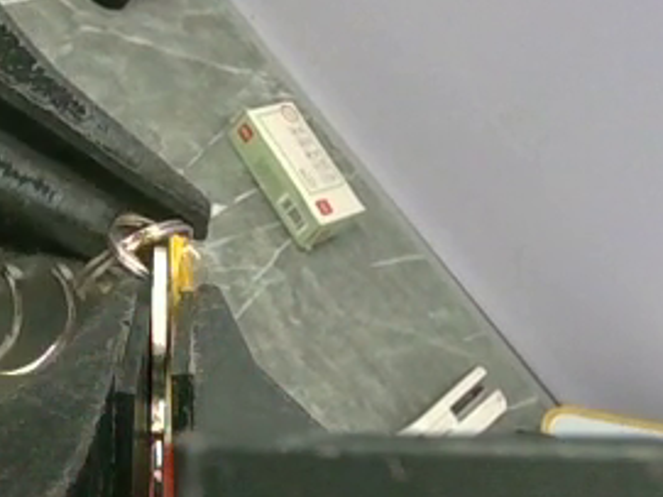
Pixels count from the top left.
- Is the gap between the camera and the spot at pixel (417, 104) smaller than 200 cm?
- yes
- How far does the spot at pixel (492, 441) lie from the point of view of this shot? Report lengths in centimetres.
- 3.6 cm.
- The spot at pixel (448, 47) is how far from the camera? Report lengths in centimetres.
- About 77.9 cm from the camera.
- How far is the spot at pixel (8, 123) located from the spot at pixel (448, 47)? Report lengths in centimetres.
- ~66.8 cm
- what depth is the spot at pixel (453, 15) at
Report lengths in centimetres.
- I'd estimate 76.6 cm.
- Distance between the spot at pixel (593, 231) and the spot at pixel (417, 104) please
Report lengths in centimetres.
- That's roughly 17.4 cm.
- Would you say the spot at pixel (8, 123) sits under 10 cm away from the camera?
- no
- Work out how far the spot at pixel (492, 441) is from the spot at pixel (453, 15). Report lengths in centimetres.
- It comes to 76.0 cm.
